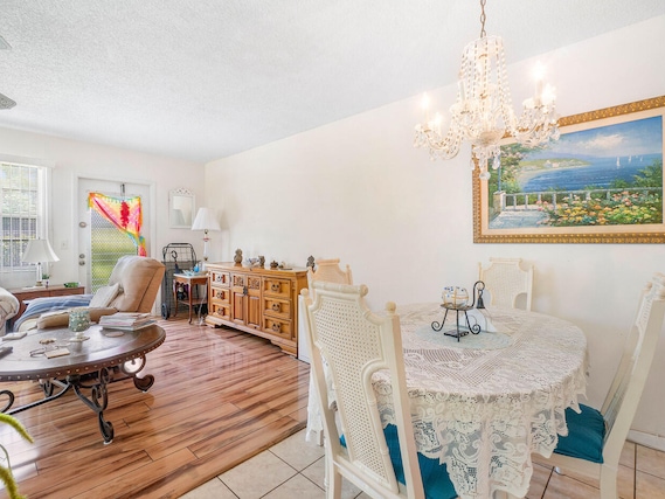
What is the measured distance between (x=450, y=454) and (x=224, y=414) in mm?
1750

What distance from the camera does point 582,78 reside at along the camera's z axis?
2342mm

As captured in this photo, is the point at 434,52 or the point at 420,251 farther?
the point at 420,251

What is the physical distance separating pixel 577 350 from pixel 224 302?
3.80 meters

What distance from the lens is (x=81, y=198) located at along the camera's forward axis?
445cm

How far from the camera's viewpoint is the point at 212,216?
5.06 m

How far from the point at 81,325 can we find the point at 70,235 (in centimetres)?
273

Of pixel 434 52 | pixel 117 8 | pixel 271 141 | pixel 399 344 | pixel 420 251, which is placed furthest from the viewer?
pixel 271 141

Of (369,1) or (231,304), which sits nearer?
(369,1)

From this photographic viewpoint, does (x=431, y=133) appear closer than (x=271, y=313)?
Yes

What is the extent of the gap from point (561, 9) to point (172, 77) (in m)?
2.75

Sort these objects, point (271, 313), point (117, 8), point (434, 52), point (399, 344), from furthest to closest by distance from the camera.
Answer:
point (271, 313) → point (434, 52) → point (117, 8) → point (399, 344)

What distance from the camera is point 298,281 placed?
350cm

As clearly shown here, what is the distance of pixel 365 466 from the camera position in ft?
4.02

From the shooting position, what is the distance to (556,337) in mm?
1631

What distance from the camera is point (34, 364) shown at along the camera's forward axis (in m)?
1.78

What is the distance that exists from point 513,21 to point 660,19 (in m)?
0.86

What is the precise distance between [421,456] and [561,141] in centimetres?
227

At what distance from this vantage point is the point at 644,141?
2.14 meters

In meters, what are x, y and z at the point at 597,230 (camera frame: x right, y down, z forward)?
(1.74, -0.12, 2.28)

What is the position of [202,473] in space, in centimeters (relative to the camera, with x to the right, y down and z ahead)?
(-70, 120, 173)

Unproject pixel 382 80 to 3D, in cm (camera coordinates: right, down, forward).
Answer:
(41, -142, 280)

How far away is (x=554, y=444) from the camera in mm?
1094
